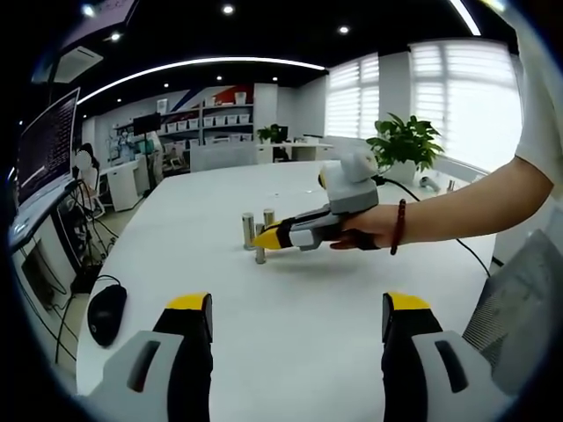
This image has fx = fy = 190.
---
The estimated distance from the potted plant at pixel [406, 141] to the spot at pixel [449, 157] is 173 centimetres.
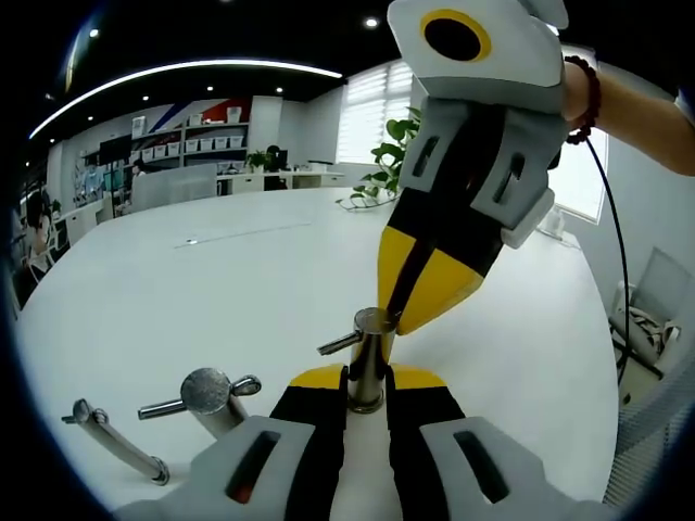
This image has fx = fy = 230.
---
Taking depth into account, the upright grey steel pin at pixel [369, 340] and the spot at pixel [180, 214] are 71 centimetres apart.
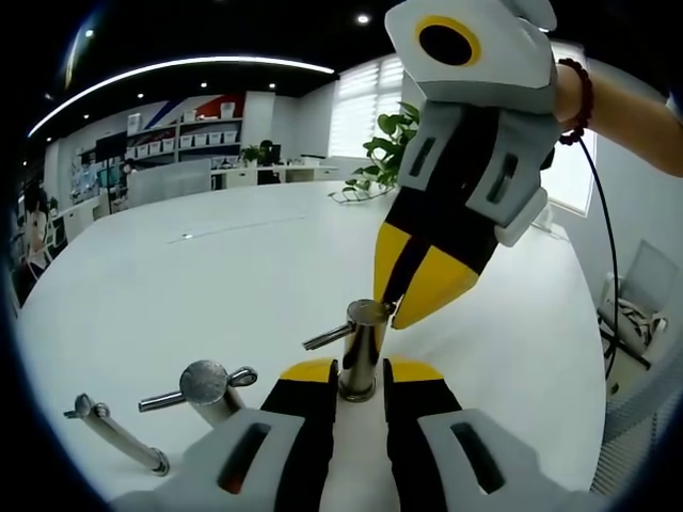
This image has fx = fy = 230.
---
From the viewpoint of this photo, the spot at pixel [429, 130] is 10 centimetres away.
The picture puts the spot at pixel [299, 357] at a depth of 15 centimetres.
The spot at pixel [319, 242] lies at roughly 35 centimetres from the camera.
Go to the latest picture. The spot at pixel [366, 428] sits 10 centimetres from the camera.
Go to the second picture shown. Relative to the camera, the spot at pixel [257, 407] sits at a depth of 11 centimetres.
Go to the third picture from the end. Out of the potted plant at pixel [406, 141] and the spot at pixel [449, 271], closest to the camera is the spot at pixel [449, 271].
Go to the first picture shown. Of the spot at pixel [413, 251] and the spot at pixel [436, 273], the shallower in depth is the spot at pixel [436, 273].
